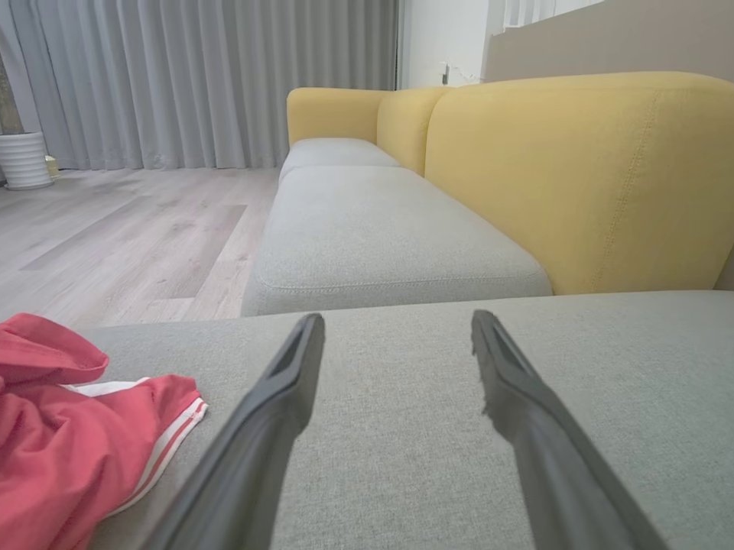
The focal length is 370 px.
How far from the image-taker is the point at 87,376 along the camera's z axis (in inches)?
10.47

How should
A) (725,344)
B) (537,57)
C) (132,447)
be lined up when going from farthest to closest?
(537,57) → (725,344) → (132,447)

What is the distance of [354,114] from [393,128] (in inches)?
25.82

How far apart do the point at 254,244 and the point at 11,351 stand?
152.3 cm

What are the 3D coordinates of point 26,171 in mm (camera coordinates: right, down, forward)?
(-2353, -718, 2688)

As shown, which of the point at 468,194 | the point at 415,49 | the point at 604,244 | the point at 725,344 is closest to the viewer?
the point at 725,344

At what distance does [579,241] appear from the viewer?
0.66 meters

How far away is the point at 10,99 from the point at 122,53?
0.95 metres

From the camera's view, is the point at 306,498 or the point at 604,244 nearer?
the point at 306,498

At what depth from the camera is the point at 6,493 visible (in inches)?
6.74

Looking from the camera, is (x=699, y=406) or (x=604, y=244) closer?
(x=699, y=406)

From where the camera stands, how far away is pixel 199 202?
2.44 metres

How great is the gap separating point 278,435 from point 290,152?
229.1 centimetres

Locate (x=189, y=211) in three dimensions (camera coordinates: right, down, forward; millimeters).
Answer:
(-1011, -365, 2232)

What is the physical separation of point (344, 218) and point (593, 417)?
64.2 cm

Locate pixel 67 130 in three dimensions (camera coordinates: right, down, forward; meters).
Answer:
(-2.531, -1.228, 3.305)

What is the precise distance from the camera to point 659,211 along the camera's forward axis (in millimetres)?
573

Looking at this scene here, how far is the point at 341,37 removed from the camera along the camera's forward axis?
3.30m

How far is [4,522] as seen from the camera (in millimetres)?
156

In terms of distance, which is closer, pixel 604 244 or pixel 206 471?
pixel 206 471

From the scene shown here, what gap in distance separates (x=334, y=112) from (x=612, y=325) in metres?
2.62

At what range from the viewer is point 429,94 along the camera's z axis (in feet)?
5.43

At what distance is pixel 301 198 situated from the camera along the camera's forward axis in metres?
1.02
